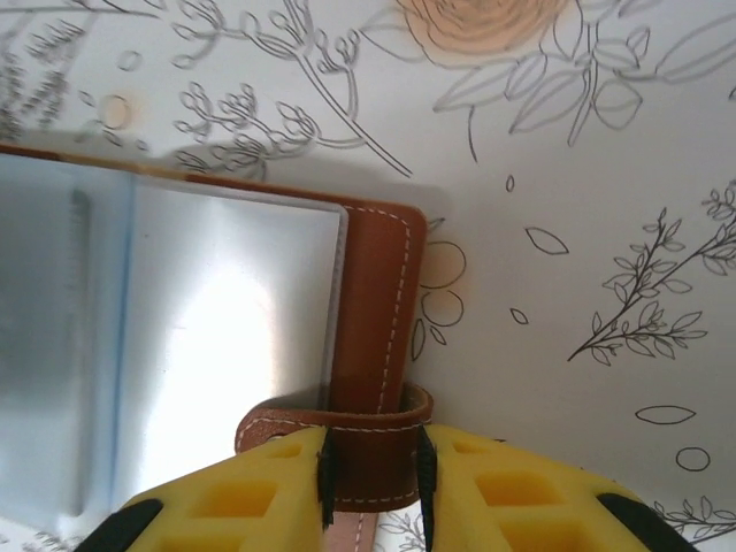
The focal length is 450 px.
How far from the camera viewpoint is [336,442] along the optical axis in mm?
95

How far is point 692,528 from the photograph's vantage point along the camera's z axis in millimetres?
97

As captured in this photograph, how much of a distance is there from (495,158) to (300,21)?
0.183ft

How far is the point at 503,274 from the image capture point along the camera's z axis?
101mm

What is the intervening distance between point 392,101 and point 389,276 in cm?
4.0

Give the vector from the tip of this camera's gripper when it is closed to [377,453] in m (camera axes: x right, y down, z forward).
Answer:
(0.000, 0.002, 0.002)

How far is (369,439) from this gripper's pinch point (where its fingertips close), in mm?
2

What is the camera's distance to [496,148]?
3.87 inches

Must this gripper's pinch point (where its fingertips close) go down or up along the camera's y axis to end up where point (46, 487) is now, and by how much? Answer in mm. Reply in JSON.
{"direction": "down", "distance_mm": 21}

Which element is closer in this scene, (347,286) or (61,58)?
(347,286)

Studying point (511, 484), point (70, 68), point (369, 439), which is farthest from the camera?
point (70, 68)

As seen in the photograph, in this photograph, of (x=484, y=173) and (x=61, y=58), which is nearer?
(x=484, y=173)

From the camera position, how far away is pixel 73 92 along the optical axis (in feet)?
0.395

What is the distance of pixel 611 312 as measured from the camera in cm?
9.7

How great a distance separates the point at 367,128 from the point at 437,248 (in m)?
0.032

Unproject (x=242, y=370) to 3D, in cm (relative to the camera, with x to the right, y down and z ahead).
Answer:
(-3.1, 2.2, 10.6)

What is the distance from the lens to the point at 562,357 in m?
0.100

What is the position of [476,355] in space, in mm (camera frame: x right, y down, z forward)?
(24, 19, 104)

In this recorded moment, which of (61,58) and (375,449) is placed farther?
(61,58)

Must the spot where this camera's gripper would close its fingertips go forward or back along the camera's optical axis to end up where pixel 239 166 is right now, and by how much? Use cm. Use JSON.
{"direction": "forward", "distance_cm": 1.9}

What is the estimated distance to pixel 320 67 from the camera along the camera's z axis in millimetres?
105

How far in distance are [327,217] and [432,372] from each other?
0.044m

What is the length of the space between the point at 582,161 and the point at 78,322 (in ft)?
0.410

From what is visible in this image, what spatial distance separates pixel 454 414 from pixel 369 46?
0.288 ft

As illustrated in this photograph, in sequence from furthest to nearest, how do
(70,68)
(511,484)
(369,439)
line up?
(70,68)
(369,439)
(511,484)

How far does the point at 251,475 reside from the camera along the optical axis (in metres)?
0.070

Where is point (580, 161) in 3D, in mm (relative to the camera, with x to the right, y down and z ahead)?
(44, -24, 95)
